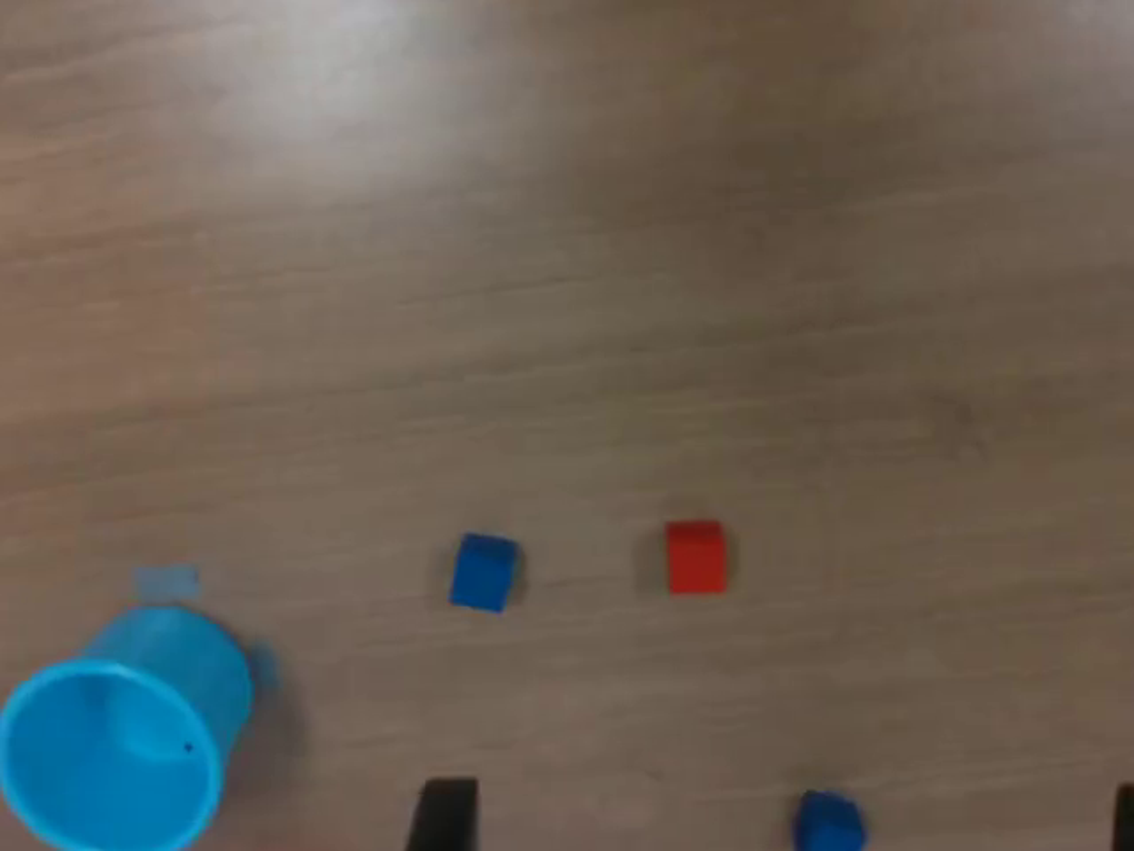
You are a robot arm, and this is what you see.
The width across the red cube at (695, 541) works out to 1.0 in.
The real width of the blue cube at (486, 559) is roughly 1.1 in.
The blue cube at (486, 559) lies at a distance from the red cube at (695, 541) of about 3.8 in.
